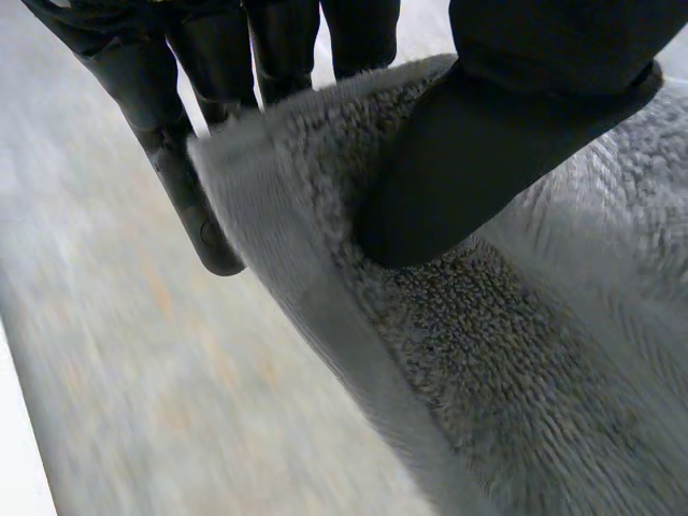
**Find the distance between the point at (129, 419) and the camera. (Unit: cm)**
59.8cm

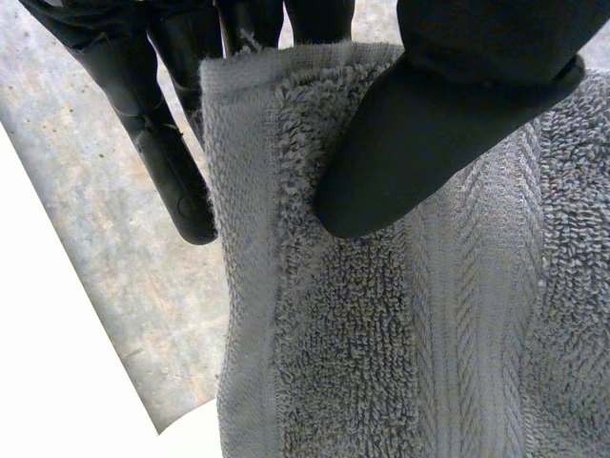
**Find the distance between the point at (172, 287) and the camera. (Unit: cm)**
65.4cm

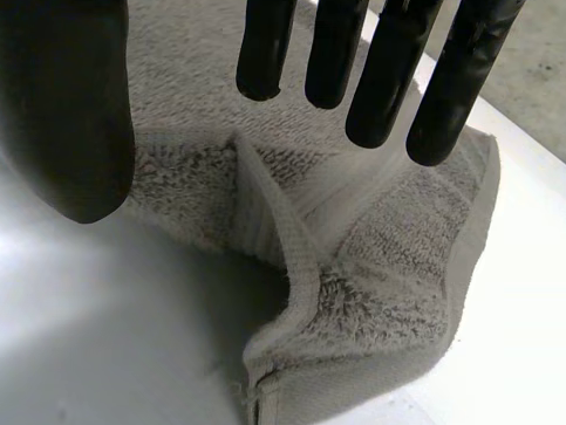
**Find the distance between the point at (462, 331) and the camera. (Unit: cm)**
32.4cm

